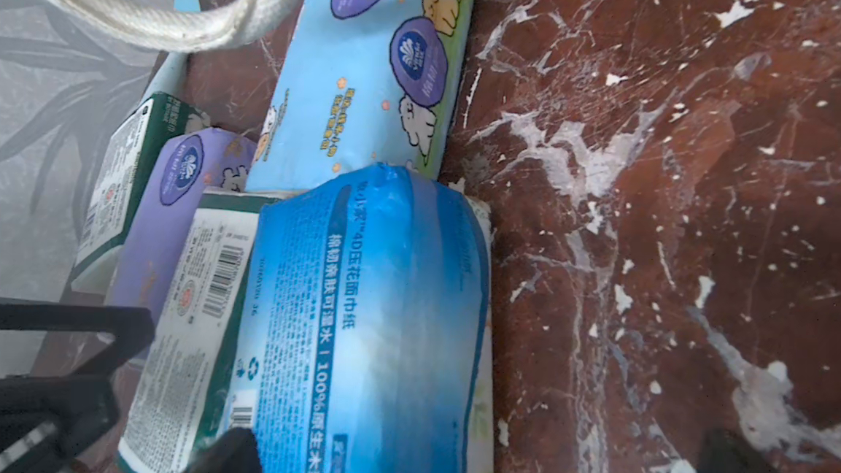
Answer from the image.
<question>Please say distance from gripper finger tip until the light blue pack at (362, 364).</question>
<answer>0.07 m from the fingertips.</answer>
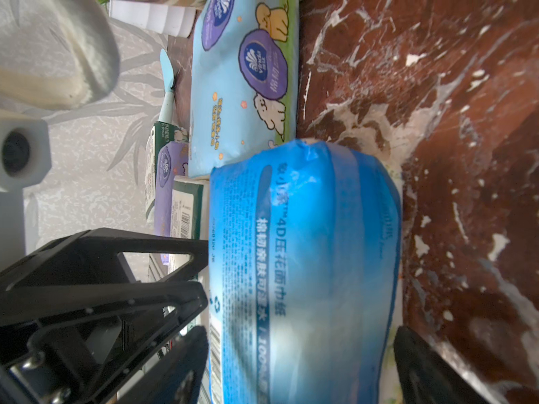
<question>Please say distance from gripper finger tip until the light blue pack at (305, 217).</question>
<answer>0.05 m from the fingertips.</answer>
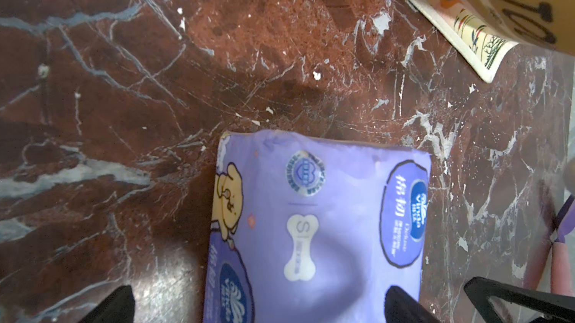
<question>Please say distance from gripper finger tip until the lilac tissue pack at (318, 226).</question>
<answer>0.03 m from the fingertips.</answer>
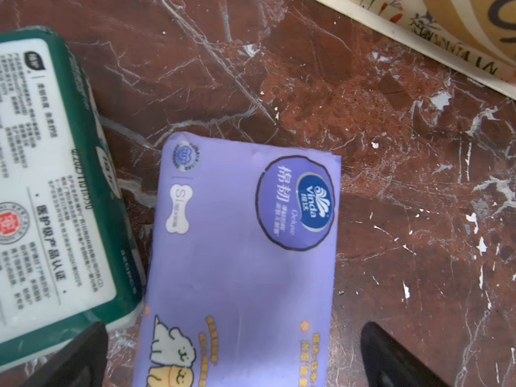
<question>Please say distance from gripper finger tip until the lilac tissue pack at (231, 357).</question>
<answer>0.03 m from the fingertips.</answer>
